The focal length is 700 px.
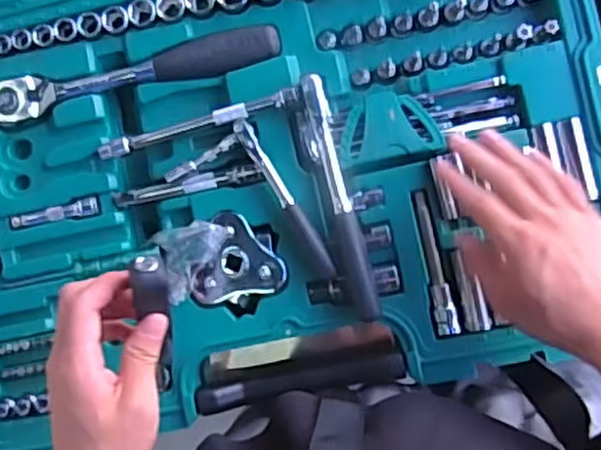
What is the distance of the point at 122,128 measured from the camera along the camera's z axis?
0.60 metres

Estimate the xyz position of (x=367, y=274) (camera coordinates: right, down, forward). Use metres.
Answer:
(0.049, 0.037, 0.531)

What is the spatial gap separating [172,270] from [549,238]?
0.904 ft

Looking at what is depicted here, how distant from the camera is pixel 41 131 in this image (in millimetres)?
586

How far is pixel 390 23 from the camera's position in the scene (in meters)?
0.58

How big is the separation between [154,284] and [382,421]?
7.20 inches

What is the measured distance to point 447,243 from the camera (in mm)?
557

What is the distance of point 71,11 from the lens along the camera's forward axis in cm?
57.3

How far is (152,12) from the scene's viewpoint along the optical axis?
0.57m

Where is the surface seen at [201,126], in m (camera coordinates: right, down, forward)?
(-0.081, -0.080, 0.562)

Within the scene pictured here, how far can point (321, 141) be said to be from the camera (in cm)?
54.8

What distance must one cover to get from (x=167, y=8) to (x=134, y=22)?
30 mm

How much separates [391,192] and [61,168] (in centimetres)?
27.2

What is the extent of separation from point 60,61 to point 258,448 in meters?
0.35

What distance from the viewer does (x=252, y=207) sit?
22.47 inches

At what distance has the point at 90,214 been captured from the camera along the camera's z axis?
56.3cm

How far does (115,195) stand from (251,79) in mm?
147

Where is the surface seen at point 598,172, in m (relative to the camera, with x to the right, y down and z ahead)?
(0.224, -0.040, 0.558)
